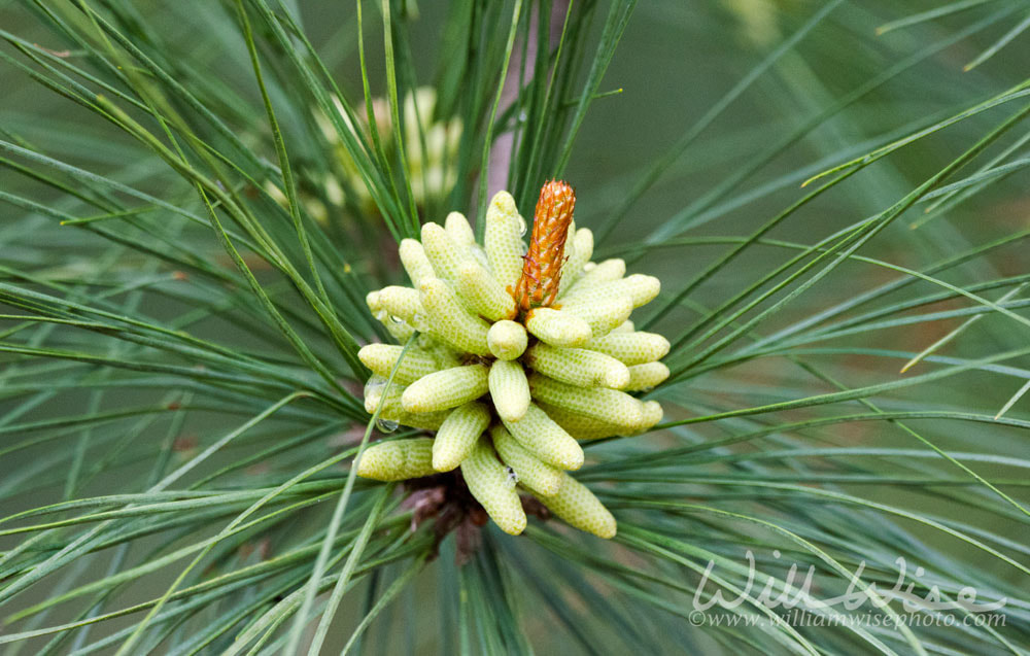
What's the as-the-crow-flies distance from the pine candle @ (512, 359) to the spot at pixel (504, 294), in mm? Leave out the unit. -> 11
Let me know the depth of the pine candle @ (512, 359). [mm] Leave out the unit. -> 204
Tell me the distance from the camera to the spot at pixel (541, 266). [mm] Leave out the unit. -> 203
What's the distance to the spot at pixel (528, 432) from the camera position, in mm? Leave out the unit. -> 200
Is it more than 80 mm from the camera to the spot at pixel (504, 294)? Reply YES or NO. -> YES.
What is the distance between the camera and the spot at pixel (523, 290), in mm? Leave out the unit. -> 206
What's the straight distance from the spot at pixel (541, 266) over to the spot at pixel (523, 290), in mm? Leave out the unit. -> 6
